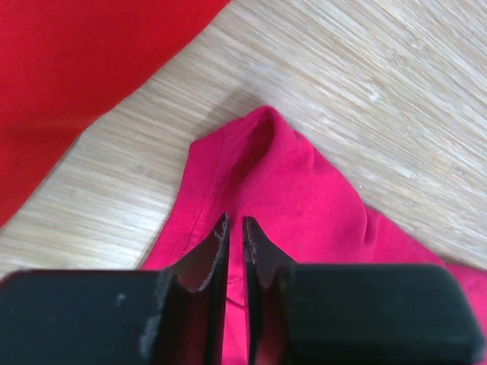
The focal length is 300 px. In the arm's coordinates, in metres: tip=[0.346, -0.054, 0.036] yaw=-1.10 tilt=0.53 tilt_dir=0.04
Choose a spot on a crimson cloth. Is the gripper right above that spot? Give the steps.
Crimson cloth: at (256, 169)
Where the gripper would land: (230, 206)
Error right in the picture ≈ 0.013 m
Error up in the picture ≈ 0.020 m
Picture right, in the arm's axes = (cos(yaw), sin(yaw)) = (cos(-1.10), sin(-1.10)) = (0.454, -0.891)
Picture up, in the arm's axes = (-sin(yaw), cos(yaw)) = (0.891, 0.454)
Move = error right × picture right + error up × picture up = 0.013 × (0.454, -0.891) + 0.020 × (0.891, 0.454) = (0.024, -0.003) m
Target = tip + move = (0.346, -0.054) + (0.024, -0.003) = (0.370, -0.057) m
Distance to move = √(0.024² + (-0.003)²) = 0.024 m
Lined up (within 0.02 m)? 0.024 ≥ 0.02, so no
